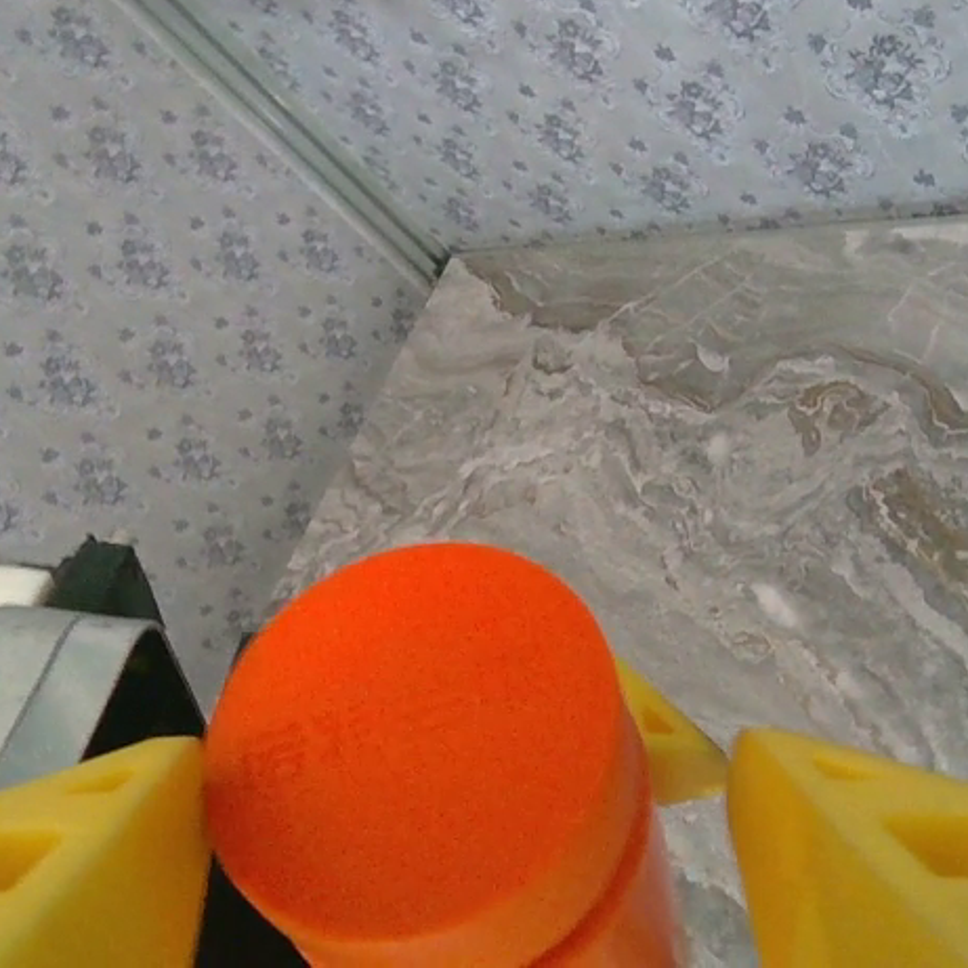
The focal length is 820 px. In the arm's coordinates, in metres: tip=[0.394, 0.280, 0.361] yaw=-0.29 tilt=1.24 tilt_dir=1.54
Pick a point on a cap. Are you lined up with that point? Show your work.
Cap: at (421, 759)
Spot straight below the gripper: (472, 775)
Error right in the picture ≈ 0.002 m
Error up in the picture ≈ -0.002 m
Picture right, in the arm's axes = (cos(yaw), sin(yaw)) = (cos(-0.29), sin(-0.29)) = (0.958, -0.286)
Picture up, in the arm's axes = (-sin(yaw), cos(yaw)) = (0.286, 0.958)
Move = error right × picture right + error up × picture up = 0.002 × (0.958, -0.286) + (-0.002) × (0.286, 0.958) = (0.001, -0.002) m
Goal = tip + move = (0.394, 0.280) + (0.001, -0.002) = (0.395, 0.278) m
Distance to move = √(0.001² + (-0.002)²) = 0.002 m
Lined up (within 0.02 m)? 0.002 < 0.02, so yes
